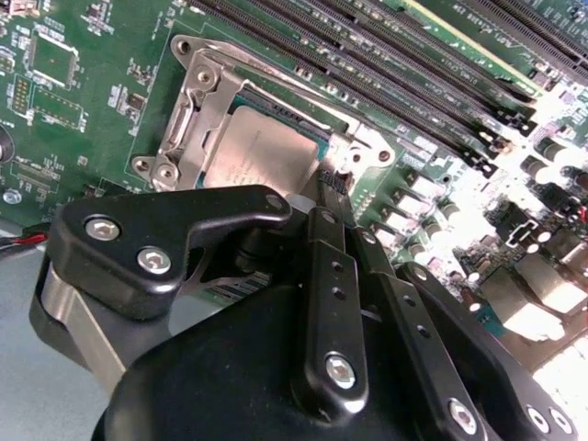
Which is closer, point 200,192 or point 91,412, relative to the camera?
point 200,192

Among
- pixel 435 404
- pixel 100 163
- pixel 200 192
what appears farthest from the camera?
pixel 100 163

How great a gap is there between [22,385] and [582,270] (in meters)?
0.24

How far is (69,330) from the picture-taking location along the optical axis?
0.239ft

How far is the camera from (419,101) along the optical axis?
147 millimetres

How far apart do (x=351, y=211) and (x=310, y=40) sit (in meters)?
0.07

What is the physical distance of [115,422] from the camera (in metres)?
0.05

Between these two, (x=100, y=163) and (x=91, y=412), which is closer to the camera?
(x=91, y=412)

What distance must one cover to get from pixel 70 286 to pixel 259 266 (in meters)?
0.05

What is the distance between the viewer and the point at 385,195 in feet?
0.56

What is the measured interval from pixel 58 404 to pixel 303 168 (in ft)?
0.43

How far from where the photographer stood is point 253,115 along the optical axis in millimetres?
146

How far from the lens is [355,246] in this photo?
0.12m

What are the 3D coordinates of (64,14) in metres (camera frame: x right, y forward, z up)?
(-0.087, 0.136, 0.077)

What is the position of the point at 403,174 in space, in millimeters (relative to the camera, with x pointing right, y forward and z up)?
(51, 167, 20)

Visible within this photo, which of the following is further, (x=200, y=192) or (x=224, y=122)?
(x=224, y=122)

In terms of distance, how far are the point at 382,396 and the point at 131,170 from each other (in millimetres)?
146

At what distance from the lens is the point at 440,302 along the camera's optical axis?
0.11 metres

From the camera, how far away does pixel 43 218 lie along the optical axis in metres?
0.18

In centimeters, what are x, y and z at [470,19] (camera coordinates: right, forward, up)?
(6.6, 13.4, 7.4)

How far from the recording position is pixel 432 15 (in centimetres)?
13.1

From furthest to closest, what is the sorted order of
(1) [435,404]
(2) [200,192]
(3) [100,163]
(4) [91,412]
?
1. (3) [100,163]
2. (4) [91,412]
3. (2) [200,192]
4. (1) [435,404]

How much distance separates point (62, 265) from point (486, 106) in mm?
155
